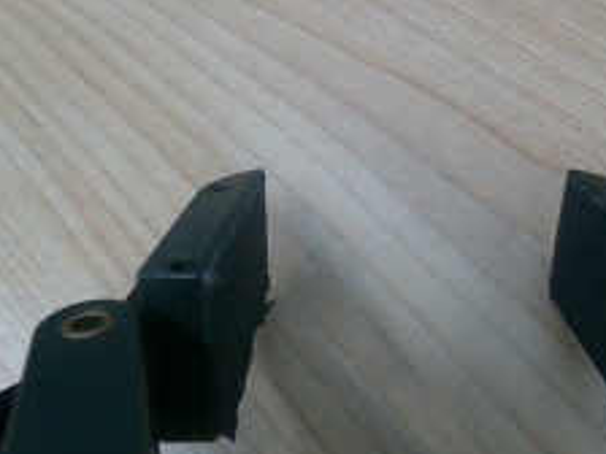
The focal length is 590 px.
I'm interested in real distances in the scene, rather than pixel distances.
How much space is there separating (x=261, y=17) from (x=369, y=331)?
0.09 meters

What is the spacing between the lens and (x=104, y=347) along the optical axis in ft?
0.21

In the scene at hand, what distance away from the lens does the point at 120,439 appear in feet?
0.17

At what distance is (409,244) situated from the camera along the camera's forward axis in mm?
113

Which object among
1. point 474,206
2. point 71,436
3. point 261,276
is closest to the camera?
point 71,436

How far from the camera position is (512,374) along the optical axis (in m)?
0.10

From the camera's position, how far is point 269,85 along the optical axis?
13.6cm

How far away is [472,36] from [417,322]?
2.83 inches

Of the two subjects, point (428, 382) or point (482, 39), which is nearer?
point (428, 382)

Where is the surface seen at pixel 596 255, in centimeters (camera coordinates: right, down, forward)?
(4.0, 0.4, 7.7)

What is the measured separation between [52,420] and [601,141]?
11.0 cm

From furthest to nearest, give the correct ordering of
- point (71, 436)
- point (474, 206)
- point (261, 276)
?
point (474, 206) → point (261, 276) → point (71, 436)

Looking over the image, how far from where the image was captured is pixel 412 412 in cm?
9.9

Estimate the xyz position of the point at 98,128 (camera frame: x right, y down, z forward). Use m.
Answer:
(-0.046, -0.023, 0.137)

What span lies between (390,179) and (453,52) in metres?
0.04

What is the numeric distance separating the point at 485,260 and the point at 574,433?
33 millimetres

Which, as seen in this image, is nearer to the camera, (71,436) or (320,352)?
(71,436)

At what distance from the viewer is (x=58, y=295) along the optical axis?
11.9 centimetres

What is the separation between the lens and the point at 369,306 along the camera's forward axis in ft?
0.35

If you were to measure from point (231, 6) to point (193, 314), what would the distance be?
0.11 metres

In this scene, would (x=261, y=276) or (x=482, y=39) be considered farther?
(x=482, y=39)

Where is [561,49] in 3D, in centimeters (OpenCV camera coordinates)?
(6.0, -4.1, 12.9)

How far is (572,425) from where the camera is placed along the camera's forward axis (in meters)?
0.09
